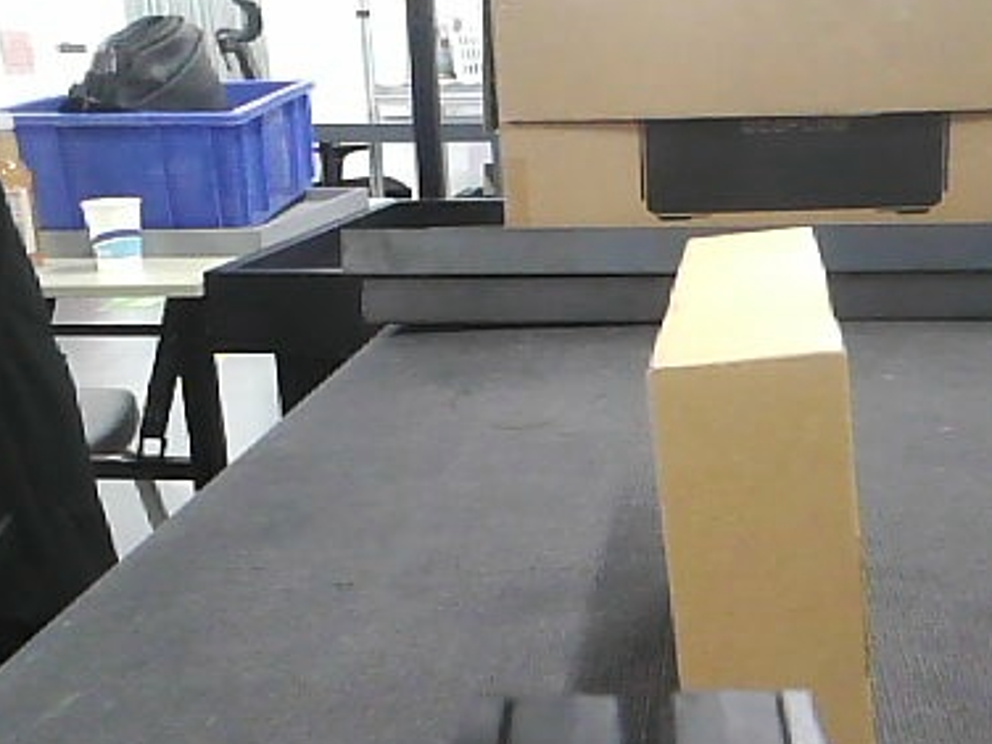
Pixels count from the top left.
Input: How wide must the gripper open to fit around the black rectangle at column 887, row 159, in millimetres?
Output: Around 71 millimetres across.
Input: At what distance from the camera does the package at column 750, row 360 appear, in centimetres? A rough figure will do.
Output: That's 34 centimetres.
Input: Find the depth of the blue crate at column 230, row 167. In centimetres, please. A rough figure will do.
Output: Maybe 165 centimetres.
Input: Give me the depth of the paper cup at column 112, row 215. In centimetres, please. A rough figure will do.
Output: The depth is 154 centimetres.
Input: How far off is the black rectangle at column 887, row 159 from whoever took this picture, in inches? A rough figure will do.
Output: The depth is 40 inches.
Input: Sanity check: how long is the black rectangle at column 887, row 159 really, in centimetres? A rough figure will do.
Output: It's 23 centimetres long.
